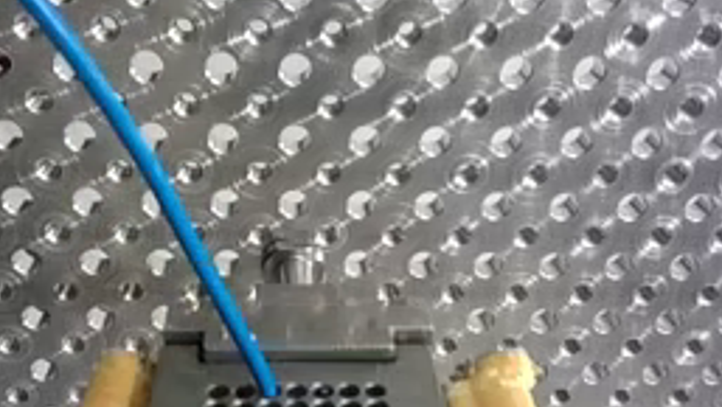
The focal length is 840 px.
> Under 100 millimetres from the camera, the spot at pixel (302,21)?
no
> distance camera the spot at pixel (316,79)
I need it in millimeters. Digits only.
231
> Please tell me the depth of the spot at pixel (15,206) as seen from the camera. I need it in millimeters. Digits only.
239
